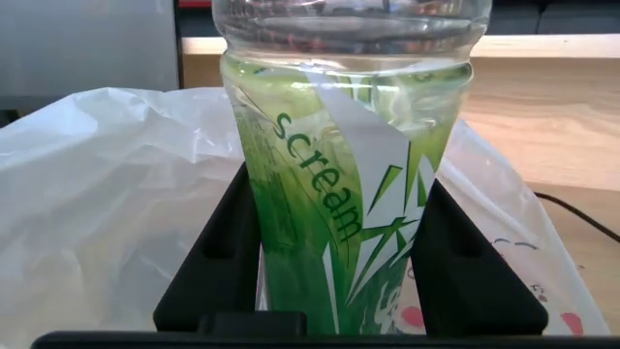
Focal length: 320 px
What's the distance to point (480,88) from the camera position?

Approx. 37.5 cm

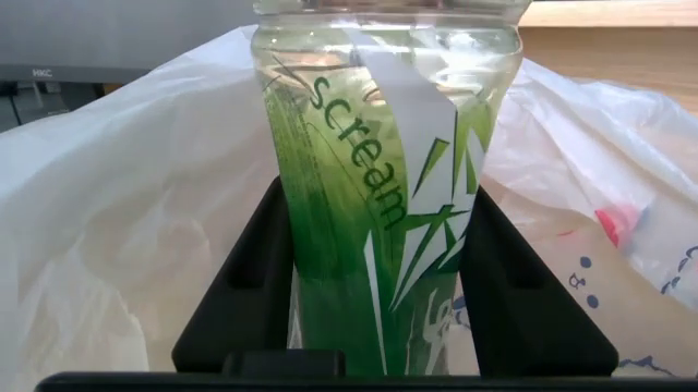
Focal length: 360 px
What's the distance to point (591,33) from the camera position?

Approx. 33.9 cm

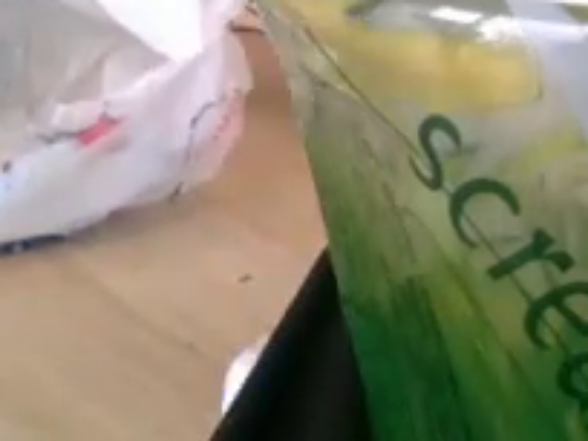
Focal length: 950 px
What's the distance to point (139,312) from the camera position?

Approx. 45.4 cm

